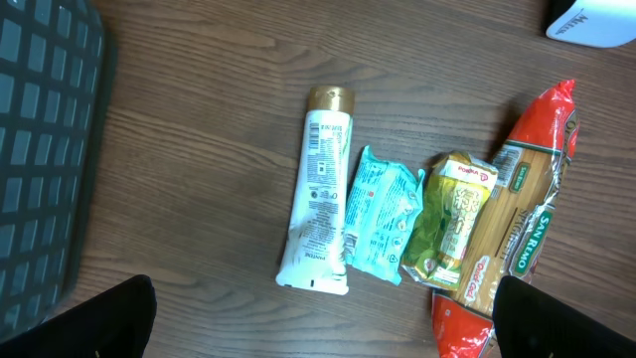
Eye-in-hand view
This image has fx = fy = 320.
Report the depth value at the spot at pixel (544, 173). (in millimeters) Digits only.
315
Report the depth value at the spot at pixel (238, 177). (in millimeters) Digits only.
365
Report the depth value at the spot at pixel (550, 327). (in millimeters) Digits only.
68
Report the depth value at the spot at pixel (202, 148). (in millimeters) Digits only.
364
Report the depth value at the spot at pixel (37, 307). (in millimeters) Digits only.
293
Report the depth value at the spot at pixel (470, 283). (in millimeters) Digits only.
333
